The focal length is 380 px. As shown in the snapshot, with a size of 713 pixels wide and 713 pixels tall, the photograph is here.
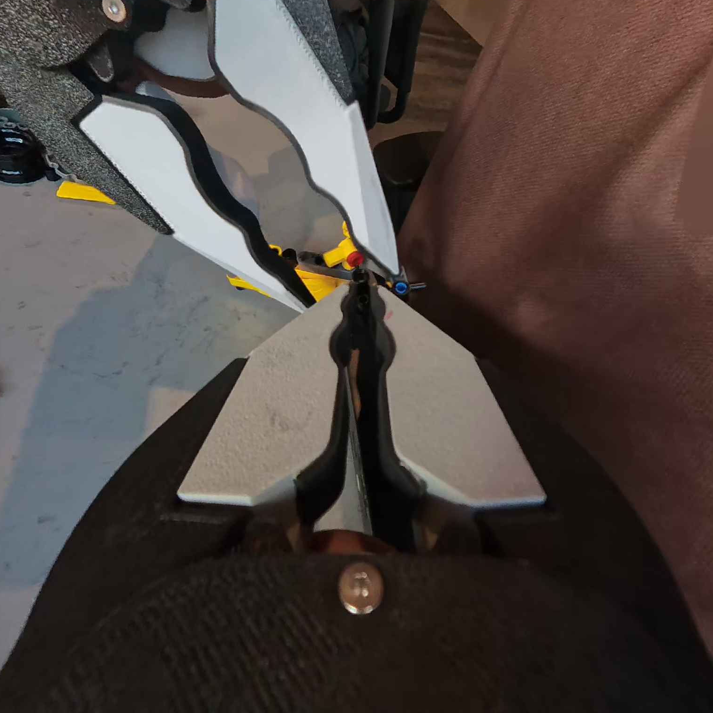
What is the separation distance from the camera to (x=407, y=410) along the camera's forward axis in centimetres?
8.2

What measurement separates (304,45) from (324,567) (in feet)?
0.40

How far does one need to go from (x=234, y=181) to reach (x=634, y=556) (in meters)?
0.17

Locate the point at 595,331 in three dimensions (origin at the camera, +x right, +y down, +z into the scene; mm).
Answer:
(84, -10, 129)

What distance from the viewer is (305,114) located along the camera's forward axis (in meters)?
0.11

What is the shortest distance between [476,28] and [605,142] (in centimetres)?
364.0

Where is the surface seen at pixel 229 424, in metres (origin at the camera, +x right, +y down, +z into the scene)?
(-0.026, 0.013, 0.080)

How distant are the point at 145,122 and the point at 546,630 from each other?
0.15 meters

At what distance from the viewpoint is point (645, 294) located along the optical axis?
0.12 meters

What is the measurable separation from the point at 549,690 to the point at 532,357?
125 millimetres

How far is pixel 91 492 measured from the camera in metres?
0.17

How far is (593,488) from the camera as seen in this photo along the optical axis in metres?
0.07

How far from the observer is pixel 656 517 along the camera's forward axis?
120mm

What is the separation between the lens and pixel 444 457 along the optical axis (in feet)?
0.24

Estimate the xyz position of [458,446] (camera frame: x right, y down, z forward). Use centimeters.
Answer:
(2.0, 1.7, 7.5)

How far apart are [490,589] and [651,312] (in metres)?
0.11

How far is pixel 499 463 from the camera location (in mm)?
71

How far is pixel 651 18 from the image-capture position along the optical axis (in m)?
0.11
